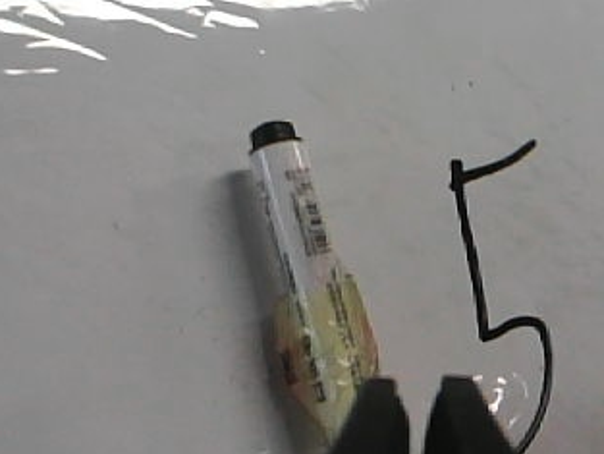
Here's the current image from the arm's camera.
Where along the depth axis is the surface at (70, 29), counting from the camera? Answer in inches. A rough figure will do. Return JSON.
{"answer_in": 11}
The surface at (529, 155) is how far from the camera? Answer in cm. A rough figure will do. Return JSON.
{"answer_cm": 33}
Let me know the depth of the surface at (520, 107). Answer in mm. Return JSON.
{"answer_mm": 337}
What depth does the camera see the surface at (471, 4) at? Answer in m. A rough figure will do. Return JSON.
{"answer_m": 0.34}
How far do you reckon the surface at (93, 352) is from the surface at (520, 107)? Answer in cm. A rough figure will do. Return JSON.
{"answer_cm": 17}
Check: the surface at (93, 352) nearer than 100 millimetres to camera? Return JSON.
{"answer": false}
